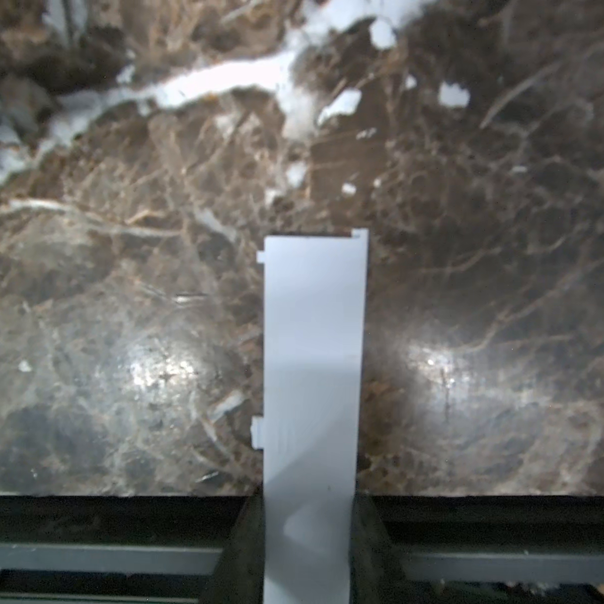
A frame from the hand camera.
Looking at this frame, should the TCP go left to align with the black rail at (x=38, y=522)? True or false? true
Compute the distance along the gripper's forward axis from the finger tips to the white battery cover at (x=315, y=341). The white battery cover at (x=315, y=341) is 10mm ahead.
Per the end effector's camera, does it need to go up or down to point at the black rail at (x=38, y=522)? Shift down, then it points at the black rail at (x=38, y=522).
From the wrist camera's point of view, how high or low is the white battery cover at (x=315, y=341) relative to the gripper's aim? You need 44mm up.
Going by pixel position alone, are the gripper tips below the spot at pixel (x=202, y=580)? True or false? False.
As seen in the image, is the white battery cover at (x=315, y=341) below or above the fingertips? The white battery cover at (x=315, y=341) appears above the fingertips in the image.
